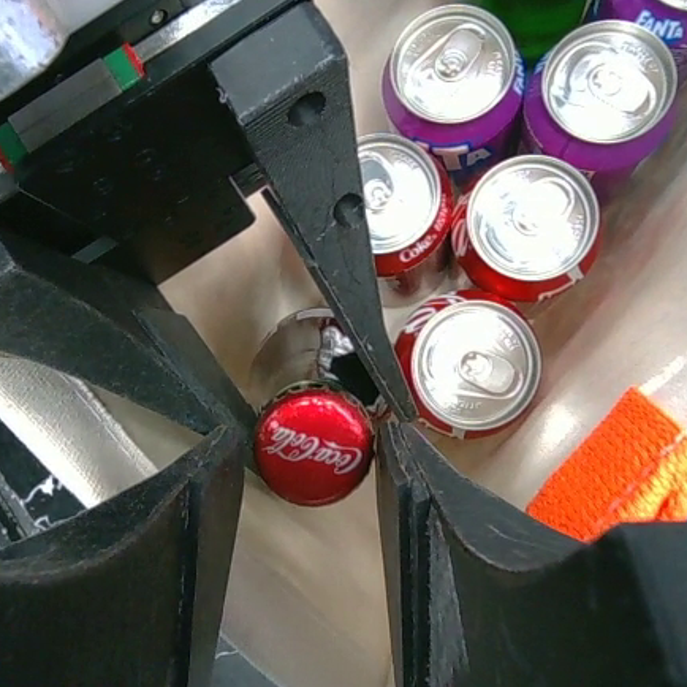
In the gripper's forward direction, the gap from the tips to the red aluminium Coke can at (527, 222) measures 127 millimeters.
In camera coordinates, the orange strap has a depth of 127 millimeters.
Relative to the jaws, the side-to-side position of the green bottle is 103 millimeters right.
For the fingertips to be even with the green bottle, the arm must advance 228 millimeters.
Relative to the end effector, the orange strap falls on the right.
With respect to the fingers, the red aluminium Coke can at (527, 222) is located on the right.
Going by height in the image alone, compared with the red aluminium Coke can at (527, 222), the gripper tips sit lower.
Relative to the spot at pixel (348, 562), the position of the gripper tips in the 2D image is higher.
